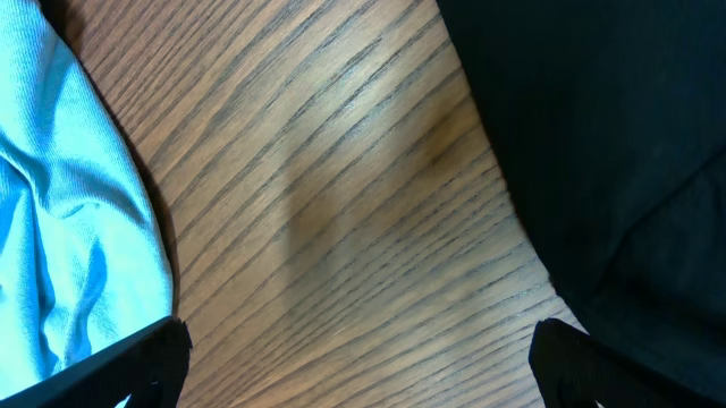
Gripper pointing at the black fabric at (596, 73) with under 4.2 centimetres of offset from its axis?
No
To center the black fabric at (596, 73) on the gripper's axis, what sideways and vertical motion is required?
Right by 8.2 centimetres, up by 5.9 centimetres
